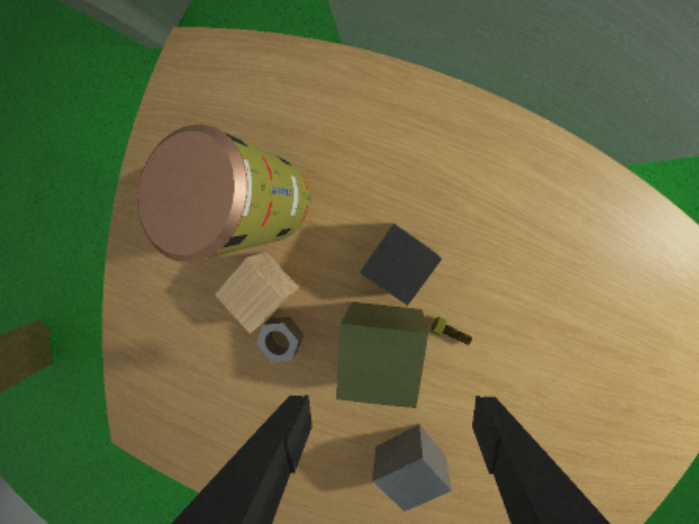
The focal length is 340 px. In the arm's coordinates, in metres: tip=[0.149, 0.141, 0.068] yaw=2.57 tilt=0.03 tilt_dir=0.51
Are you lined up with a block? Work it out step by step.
Block: pixel (380, 354)
Where the gripper would land: (393, 351)
Offset right in the picture ≈ -0.008 m
Offset up in the picture ≈ -0.002 m
Picture right, in the arm's axes = (cos(yaw), sin(yaw)) = (cos(2.57), sin(2.57)) = (-0.841, 0.541)
Picture up, in the arm's axes = (-sin(yaw), cos(yaw)) = (-0.541, -0.841)
Move = offset right · picture right + offset up · picture up = -0.008 · (-0.841, 0.541) + (-0.002) · (-0.541, -0.841) = (0.008, -0.003) m
New position = tip + move = (0.149, 0.141) + (0.008, -0.003) = (0.157, 0.138) m
Distance to move = √(0.008² + (-0.003)²) = 0.009 m
Lined up (within 0.02 m)? 0.009 < 0.02, so yes
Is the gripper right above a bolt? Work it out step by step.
Bolt: pixel (449, 330)
Where the gripper would land: (393, 351)
Offset right in the picture ≈ 0.043 m
Offset up in the picture ≈ -0.002 m
Picture right, in the arm's axes = (cos(yaw), sin(yaw)) = (cos(2.57), sin(2.57)) = (-0.841, 0.541)
Picture up, in the arm's axes = (-sin(yaw), cos(yaw)) = (-0.541, -0.841)
Move = offset right · picture right + offset up · picture up = 0.043 · (-0.841, 0.541) + (-0.002) · (-0.541, -0.841) = (-0.035, 0.025) m
New position = tip + move = (0.149, 0.141) + (-0.035, 0.025) = (0.114, 0.166) m
Distance to move = √((-0.035)² + 0.025²) = 0.043 m
Lined up (within 0.02 m)? 0.043 ≥ 0.02, so no
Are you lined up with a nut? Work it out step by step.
Nut: pixel (272, 346)
Where the gripper would land: (393, 351)
Offset right in the picture ≈ -0.102 m
Offset up in the picture ≈ -0.018 m
Picture right, in the arm's axes = (cos(yaw), sin(yaw)) = (cos(2.57), sin(2.57)) = (-0.841, 0.541)
Picture up, in the arm's axes = (-sin(yaw), cos(yaw)) = (-0.541, -0.841)
Move = offset right · picture right + offset up · picture up = -0.102 · (-0.841, 0.541) + (-0.018) · (-0.541, -0.841) = (0.096, -0.040) m
New position = tip + move = (0.149, 0.141) + (0.096, -0.040) = (0.245, 0.101) m
Distance to move = √(0.096² + (-0.040)²) = 0.104 m
Lined up (within 0.02 m)? 0.104 ≥ 0.02, so no
